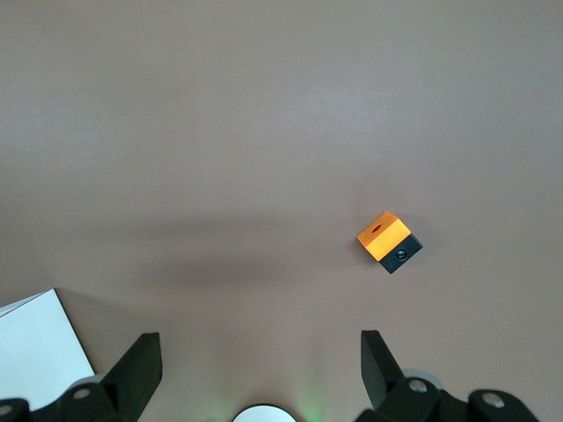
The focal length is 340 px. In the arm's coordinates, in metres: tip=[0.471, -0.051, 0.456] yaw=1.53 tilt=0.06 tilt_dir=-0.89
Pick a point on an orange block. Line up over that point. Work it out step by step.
Orange block: at (387, 242)
Where the gripper would land: (286, 206)
Gap right in the picture ≈ 0.165 m
Gap up in the picture ≈ -0.049 m
Picture right, in the arm's axes = (cos(yaw), sin(yaw)) = (cos(1.53), sin(1.53)) = (0.041, 0.999)
Picture up, in the arm's axes = (-sin(yaw), cos(yaw)) = (-0.999, 0.041)
Move = gap right × picture right + gap up × picture up = 0.165 × (0.041, 0.999) + (-0.049) × (-0.999, 0.041) = (0.056, 0.163) m
Target = tip + move = (0.471, -0.051) + (0.056, 0.163) = (0.527, 0.112) m
Length of the move = √(0.056² + 0.163²) = 0.172 m
Already lined up (within 0.02 m)? 0.172 ≥ 0.02, so no
